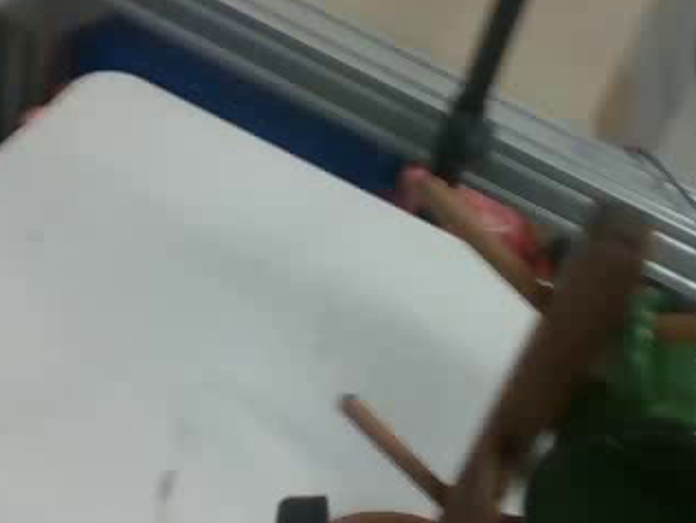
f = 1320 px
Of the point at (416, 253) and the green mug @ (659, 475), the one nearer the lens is the green mug @ (659, 475).
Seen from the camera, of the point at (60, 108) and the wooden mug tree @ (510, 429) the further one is the point at (60, 108).
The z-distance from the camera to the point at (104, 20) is 43.2 inches.
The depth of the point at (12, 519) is 26.3 inches.
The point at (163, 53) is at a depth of 42.5 inches.
